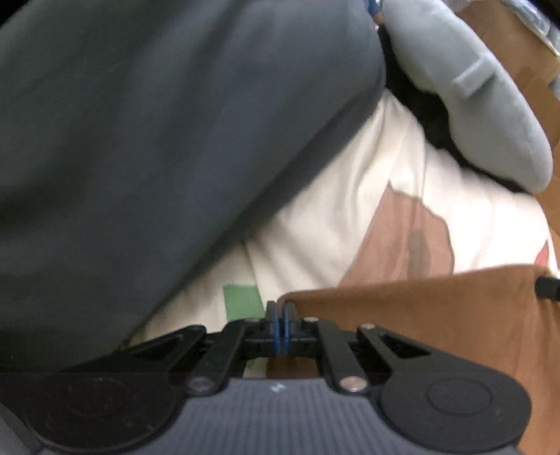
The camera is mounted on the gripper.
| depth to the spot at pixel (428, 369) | 0.06 m |
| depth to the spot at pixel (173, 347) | 0.08 m |
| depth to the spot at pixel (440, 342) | 0.12 m |
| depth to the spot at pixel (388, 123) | 0.18 m |
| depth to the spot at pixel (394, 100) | 0.20 m |
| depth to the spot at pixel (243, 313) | 0.16 m |
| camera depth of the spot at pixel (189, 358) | 0.07 m |
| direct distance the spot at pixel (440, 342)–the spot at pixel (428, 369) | 0.09 m |
